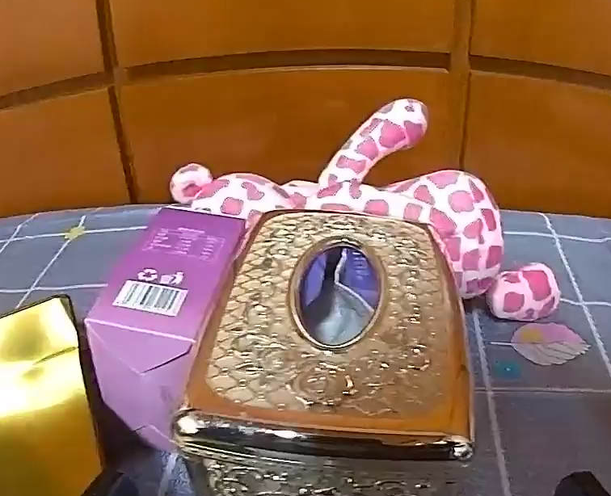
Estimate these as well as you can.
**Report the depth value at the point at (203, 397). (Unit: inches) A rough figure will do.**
approximately 7 in

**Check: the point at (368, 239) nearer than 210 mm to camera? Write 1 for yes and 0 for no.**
0

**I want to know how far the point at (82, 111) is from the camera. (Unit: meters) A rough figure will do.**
approximately 0.56 m

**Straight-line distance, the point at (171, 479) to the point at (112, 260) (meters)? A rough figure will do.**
approximately 0.27 m

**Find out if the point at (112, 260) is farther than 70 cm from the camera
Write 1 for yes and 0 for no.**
0

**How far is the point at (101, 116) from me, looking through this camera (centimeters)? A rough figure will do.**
approximately 56 cm

